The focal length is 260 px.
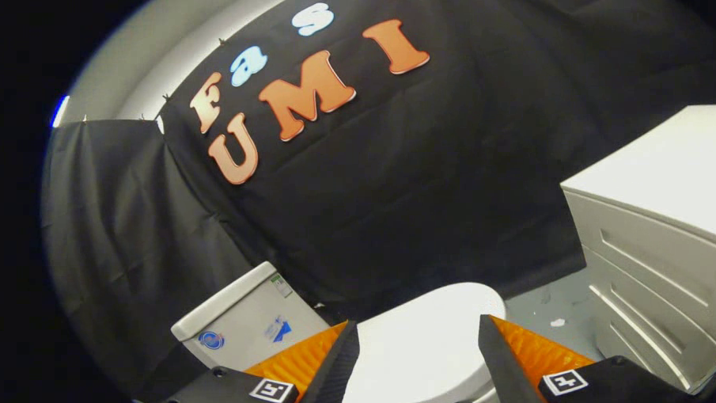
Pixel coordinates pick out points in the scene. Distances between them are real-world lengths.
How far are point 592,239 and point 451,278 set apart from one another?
0.83 metres

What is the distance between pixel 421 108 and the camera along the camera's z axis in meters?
0.93

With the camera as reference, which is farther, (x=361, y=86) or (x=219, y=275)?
(x=219, y=275)

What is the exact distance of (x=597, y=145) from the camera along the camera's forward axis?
68.9 centimetres

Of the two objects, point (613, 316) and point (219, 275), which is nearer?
point (613, 316)

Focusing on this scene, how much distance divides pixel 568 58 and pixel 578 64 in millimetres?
52

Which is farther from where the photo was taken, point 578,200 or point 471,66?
point 471,66

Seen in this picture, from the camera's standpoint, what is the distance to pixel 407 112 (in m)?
0.95

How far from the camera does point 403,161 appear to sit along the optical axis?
3.288 feet

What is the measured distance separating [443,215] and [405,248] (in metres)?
0.23

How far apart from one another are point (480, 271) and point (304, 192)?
2.908 feet

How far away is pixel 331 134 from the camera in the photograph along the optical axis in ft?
3.53

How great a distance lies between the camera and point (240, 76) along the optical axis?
3.809ft

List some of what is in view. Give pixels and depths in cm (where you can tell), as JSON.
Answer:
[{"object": "white tank", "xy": [247, 315], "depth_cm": 49.8}, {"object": "white cabinet", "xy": [661, 264]}, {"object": "white toilet lid", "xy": [418, 351]}]

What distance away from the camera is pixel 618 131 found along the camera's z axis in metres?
0.60

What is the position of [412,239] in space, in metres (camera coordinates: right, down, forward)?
(0.228, 0.184, 1.066)

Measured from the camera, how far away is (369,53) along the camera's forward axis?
3.096ft

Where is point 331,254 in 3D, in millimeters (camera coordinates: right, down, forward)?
(-137, 288, 1228)
